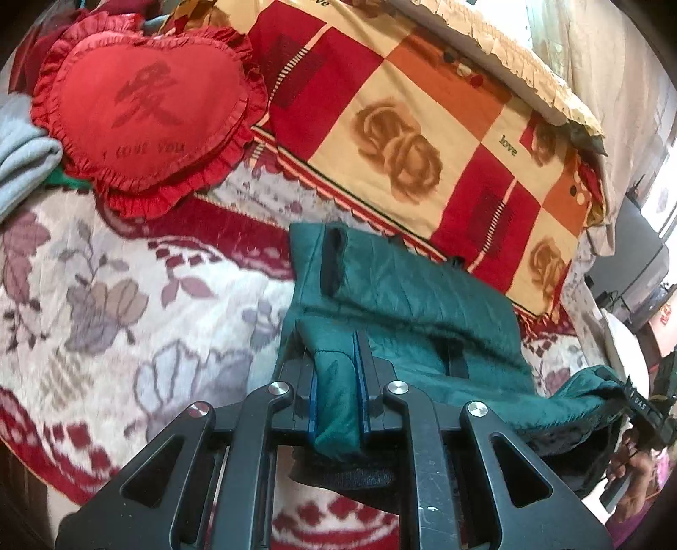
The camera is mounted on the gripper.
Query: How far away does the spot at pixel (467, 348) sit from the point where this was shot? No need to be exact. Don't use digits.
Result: Thirty-five centimetres
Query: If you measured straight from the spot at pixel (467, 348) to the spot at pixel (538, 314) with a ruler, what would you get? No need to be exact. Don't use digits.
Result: Forty-one centimetres
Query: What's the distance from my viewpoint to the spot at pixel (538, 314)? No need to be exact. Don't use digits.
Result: Fifty-five centimetres
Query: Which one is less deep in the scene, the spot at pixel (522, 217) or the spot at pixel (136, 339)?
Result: The spot at pixel (136, 339)
